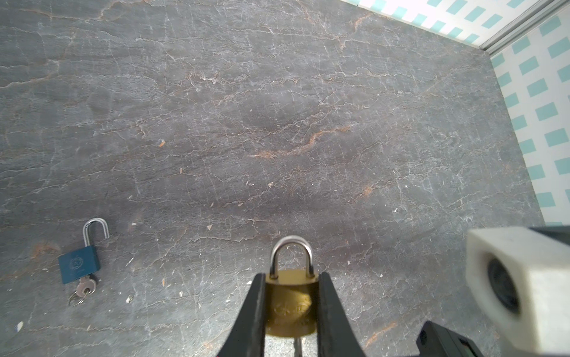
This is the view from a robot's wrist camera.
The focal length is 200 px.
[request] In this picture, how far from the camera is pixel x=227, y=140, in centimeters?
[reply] 26.8 cm
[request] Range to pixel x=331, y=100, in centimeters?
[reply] 33.5 cm
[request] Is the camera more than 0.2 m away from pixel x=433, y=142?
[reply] yes
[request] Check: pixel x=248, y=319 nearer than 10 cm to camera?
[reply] yes
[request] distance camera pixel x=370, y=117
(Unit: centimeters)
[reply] 35.0 cm
